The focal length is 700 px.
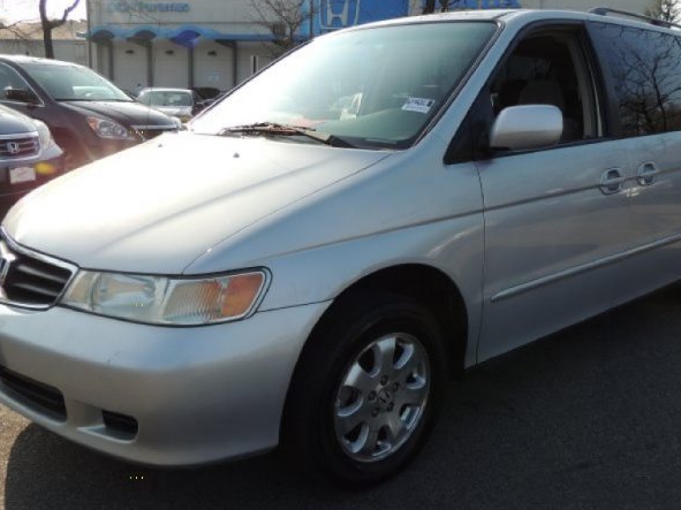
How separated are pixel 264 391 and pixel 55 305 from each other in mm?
718

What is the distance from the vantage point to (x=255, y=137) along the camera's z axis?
9.98 ft

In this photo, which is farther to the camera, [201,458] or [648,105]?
[648,105]

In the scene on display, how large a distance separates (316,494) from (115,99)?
25.9ft

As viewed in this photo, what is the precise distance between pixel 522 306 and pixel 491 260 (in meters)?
0.34

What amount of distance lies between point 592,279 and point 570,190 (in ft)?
1.66

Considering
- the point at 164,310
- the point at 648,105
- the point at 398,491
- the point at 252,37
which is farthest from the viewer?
the point at 252,37

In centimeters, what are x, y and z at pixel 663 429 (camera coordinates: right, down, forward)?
(139, 76, 299)

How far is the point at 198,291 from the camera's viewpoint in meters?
2.08

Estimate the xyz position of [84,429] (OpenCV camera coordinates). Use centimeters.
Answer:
(-78, 54, 217)

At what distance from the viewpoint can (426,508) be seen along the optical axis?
95.2 inches

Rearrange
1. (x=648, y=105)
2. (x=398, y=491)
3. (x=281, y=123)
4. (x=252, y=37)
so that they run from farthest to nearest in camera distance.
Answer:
(x=252, y=37) → (x=648, y=105) → (x=281, y=123) → (x=398, y=491)

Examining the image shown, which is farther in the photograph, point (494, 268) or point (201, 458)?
point (494, 268)

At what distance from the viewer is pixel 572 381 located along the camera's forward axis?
11.4ft

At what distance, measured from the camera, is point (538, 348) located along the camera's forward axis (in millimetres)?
3941

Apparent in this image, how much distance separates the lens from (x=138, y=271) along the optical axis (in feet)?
6.92

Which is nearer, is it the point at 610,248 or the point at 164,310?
the point at 164,310

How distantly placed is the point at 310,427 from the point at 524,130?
1379 mm

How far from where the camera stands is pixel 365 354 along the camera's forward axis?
243 cm

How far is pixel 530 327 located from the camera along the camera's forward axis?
121 inches

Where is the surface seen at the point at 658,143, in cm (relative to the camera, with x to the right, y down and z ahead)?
(171, -60, 370)

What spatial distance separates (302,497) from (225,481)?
0.99 ft

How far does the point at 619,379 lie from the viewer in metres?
3.51
